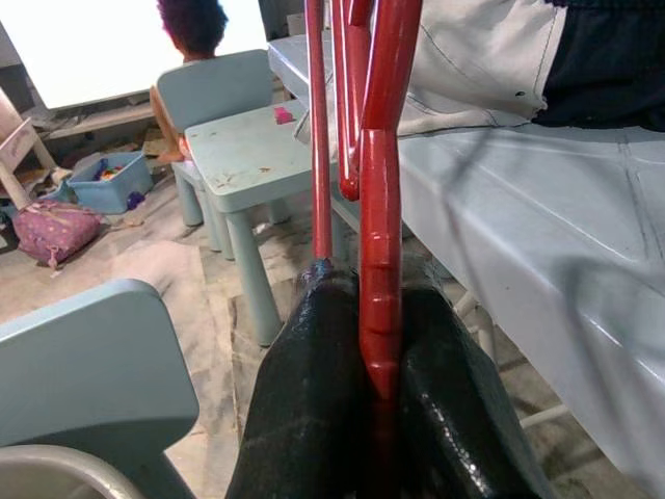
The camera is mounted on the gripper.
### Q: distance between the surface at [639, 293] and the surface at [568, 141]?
Estimated: 13.5 centimeters.

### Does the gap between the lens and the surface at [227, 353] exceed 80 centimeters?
yes

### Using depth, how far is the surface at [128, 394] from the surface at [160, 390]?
roughly 2.9 centimeters

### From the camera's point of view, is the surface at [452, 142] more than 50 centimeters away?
no

